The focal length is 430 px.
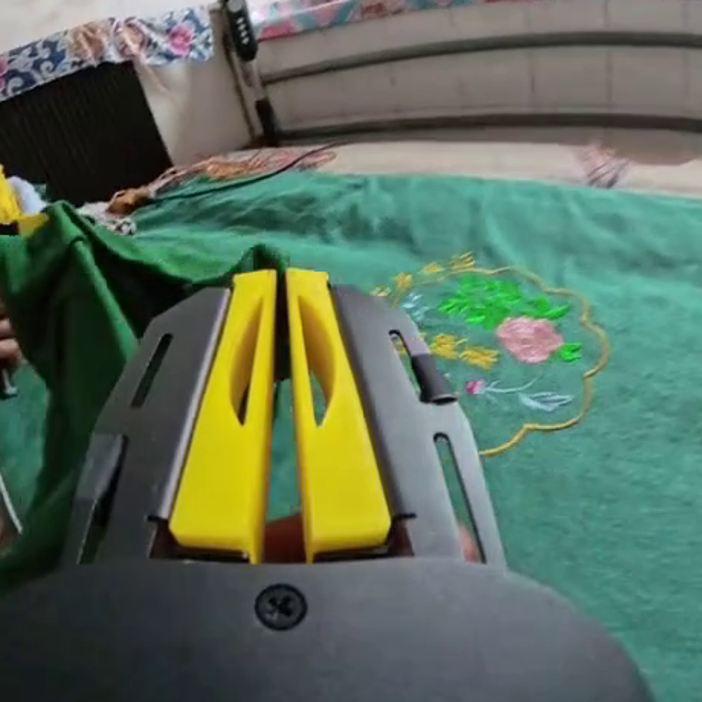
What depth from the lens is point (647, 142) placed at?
132.0cm

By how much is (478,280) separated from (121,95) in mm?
1588

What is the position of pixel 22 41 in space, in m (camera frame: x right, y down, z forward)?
(-1.274, -1.172, 1.061)

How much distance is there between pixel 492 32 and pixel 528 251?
1.277 meters

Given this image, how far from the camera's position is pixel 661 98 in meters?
1.230

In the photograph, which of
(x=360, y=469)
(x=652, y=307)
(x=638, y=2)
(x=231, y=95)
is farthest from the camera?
(x=231, y=95)

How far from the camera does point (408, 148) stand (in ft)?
3.915

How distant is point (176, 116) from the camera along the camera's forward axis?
164.8 centimetres

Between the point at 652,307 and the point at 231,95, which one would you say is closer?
the point at 652,307

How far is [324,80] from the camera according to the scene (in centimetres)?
177.9

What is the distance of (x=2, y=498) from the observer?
0.490 m

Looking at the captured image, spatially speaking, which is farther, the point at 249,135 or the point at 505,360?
the point at 249,135

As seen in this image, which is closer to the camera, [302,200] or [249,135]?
[302,200]

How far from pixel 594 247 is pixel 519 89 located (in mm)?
1239

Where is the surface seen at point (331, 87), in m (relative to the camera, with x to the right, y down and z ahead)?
(-0.067, -1.245, 1.798)

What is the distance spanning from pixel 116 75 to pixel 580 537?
1.930 metres

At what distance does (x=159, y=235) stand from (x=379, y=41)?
128.9 centimetres

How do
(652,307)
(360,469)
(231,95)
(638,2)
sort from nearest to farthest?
(360,469) < (652,307) < (638,2) < (231,95)

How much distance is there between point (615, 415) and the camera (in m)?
0.428

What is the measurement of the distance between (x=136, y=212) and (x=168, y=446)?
1449mm

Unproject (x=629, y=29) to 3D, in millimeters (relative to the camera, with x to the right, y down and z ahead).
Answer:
(1073, -1095, 1106)

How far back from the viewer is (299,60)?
68.81 inches

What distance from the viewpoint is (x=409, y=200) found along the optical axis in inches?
34.22
